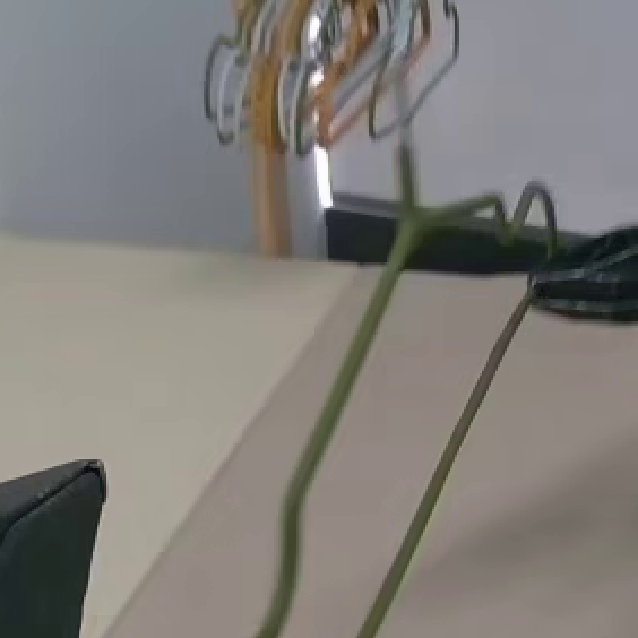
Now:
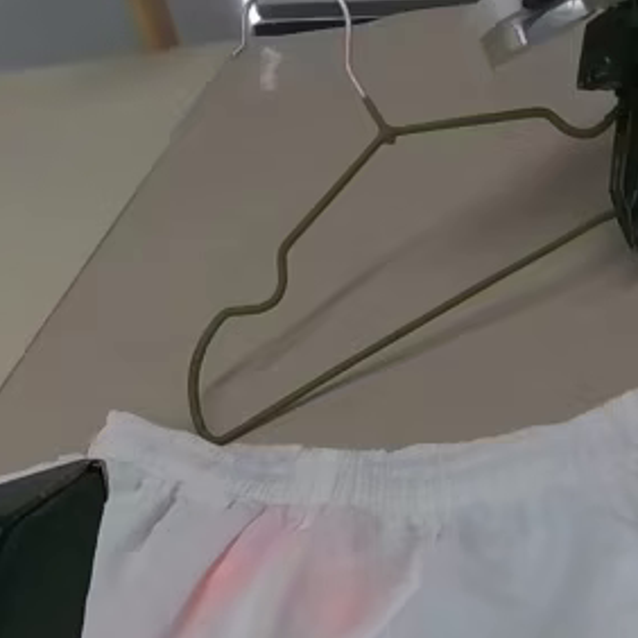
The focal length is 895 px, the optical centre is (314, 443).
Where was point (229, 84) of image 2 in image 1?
[347, 315]
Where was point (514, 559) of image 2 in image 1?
out of view
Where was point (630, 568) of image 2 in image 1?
out of view
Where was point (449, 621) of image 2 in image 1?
out of view
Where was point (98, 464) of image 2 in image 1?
on the gripper
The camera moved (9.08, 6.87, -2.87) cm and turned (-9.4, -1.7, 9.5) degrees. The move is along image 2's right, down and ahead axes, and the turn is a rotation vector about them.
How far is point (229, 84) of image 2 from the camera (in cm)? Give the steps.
Match in image 1: (347, 315)
Lens distortion: small
Corrected for the turn = (347, 315) rotated by (9.4, 1.7, -9.5) degrees = (340, 154)
Disparity in x = 340 - 229 = 111 px
Pixels from centre = 340 - 314 = 26 px
Depth = (focal length · move right - pixels from centre · move ahead) / disparity = (895 · 9.08 - 26 · (-2.87)) / 111 = (8126.6 - (-74.62)) / 111 = 8201.22 / 111 = 73.9 cm
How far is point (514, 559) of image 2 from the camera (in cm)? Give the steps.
Match in image 1: out of view, so can't triangulate
Estimated depth ≈ 30.9 cm
